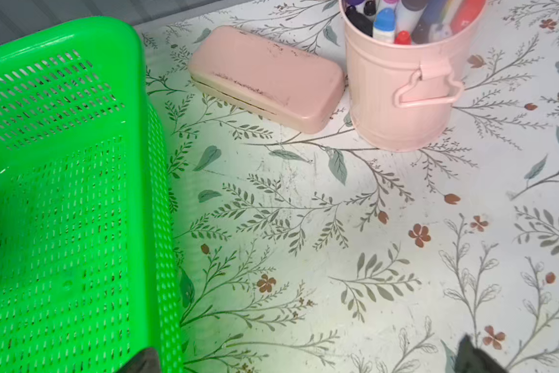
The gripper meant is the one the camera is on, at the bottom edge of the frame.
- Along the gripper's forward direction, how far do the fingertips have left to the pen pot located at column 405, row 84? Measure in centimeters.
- 16.4 centimeters
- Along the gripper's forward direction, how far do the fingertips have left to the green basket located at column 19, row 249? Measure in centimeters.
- 18.8 centimeters
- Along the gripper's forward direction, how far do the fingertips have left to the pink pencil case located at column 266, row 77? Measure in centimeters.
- 26.4 centimeters
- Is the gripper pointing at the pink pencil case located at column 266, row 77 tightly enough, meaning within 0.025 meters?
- no
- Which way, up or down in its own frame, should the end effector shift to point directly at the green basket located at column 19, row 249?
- down
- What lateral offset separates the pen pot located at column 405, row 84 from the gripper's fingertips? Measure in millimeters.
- 60 millimeters to the right
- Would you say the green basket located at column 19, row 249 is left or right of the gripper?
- left
